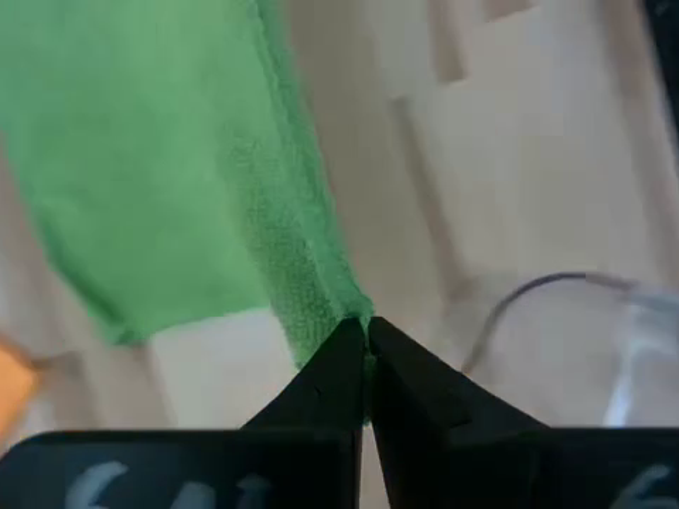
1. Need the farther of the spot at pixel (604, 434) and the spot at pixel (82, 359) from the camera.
spot at pixel (82, 359)
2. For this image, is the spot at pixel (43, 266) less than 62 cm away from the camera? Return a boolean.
true
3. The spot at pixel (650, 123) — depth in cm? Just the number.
26.2
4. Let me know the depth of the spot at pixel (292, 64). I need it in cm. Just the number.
26.3
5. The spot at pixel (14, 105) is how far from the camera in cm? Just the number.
26.0
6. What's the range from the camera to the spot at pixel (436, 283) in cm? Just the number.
26.9
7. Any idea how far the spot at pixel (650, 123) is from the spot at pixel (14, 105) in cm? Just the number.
36.5
